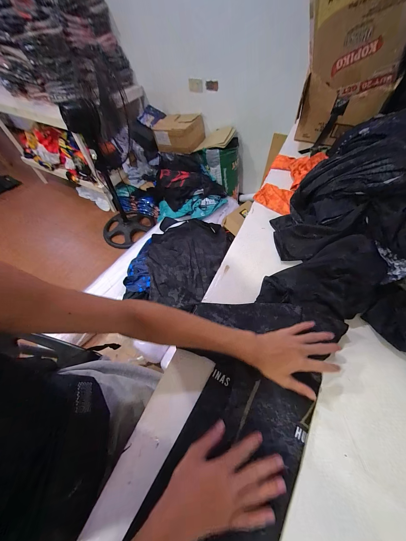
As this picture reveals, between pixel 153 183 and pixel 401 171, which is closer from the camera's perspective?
pixel 401 171

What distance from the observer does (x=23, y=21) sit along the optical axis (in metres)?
1.097

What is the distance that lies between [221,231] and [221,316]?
98.4cm

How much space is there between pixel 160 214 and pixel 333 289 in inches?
64.91

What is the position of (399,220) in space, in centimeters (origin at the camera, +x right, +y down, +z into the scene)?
(44.1, -11.2, 43.5)

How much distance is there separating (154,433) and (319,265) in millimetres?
476

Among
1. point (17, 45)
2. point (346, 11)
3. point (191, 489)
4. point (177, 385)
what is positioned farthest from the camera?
point (17, 45)

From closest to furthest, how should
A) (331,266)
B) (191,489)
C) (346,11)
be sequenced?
(191,489), (331,266), (346,11)

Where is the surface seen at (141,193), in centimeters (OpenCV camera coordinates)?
(-58.4, -73.0, 182.7)

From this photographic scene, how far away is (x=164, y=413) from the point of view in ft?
1.171

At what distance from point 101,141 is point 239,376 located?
4.989ft

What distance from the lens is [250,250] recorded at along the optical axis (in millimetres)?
562

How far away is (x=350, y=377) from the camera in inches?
15.26

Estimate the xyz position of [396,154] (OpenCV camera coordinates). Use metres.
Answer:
(0.427, -0.255, 0.428)

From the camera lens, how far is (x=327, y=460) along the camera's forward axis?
0.323 metres

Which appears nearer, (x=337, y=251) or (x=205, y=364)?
(x=205, y=364)

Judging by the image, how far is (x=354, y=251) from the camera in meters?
0.441

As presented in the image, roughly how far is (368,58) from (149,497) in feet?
4.017

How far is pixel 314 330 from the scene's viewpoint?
15.35 inches

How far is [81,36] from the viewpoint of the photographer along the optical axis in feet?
3.882

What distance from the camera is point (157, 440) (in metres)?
0.339

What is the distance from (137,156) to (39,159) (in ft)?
3.173

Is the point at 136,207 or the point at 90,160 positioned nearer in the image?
the point at 90,160
